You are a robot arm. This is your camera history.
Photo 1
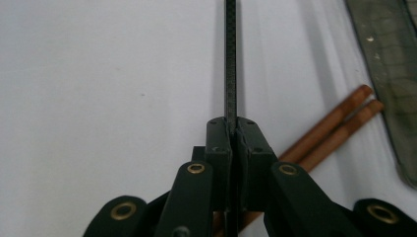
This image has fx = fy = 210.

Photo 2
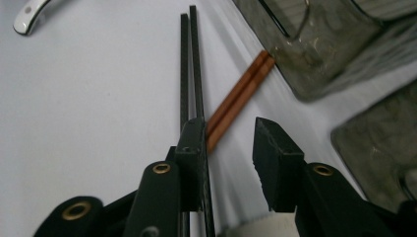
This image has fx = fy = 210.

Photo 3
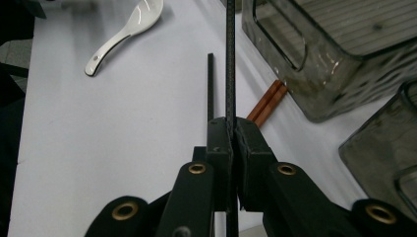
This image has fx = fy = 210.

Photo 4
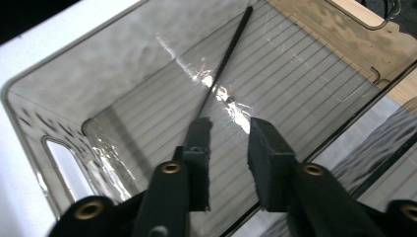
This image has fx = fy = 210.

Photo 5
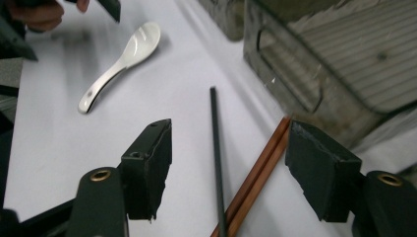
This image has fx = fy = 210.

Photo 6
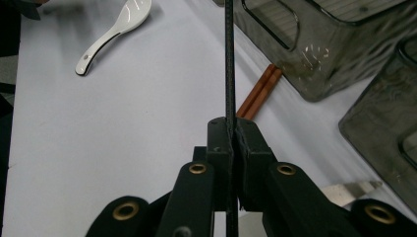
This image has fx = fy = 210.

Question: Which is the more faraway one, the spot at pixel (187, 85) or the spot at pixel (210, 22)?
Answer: The spot at pixel (210, 22)

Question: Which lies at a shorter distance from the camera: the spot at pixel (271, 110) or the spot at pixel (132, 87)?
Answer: The spot at pixel (271, 110)

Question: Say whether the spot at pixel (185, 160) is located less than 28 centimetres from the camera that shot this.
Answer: Yes

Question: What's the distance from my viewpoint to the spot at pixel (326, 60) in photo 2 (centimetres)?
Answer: 12.2 centimetres

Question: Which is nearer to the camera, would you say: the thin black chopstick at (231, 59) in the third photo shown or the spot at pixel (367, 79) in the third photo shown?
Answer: The thin black chopstick at (231, 59) in the third photo shown

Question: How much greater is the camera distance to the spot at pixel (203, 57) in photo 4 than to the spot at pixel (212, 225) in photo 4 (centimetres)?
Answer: 5.3 centimetres

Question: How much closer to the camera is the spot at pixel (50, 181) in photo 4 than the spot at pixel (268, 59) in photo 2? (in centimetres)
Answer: 5.0 centimetres

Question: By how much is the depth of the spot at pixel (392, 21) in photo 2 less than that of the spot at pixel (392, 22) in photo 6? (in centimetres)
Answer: 4.0 centimetres

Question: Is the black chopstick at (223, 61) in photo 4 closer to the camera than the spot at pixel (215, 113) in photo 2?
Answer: No

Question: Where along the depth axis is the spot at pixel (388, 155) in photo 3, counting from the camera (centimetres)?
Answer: 12.0 centimetres

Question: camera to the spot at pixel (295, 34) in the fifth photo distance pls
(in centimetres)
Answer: 14.6 centimetres

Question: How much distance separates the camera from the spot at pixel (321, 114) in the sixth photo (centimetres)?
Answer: 17.5 centimetres

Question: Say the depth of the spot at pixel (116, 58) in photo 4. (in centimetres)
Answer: 17.9 centimetres

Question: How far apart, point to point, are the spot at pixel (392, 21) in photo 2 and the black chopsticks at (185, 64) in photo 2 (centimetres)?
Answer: 12.4 centimetres

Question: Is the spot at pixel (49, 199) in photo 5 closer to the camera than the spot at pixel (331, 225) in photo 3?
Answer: No

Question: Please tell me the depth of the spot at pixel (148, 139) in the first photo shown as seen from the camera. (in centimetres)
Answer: 11.2 centimetres

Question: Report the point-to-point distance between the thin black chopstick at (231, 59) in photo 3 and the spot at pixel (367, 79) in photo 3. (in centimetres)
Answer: 9.9 centimetres

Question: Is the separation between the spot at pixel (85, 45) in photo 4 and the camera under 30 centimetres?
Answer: Yes

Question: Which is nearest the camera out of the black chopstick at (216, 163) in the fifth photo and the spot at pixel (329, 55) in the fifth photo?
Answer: The black chopstick at (216, 163) in the fifth photo

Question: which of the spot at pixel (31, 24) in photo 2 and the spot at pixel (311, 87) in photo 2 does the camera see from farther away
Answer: The spot at pixel (31, 24) in photo 2

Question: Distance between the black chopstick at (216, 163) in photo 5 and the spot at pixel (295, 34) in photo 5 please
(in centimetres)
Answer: 11.2 centimetres

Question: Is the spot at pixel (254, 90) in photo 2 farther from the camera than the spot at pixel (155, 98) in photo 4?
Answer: No

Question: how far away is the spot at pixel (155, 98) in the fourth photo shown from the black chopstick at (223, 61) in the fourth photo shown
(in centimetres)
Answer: 7.8 centimetres

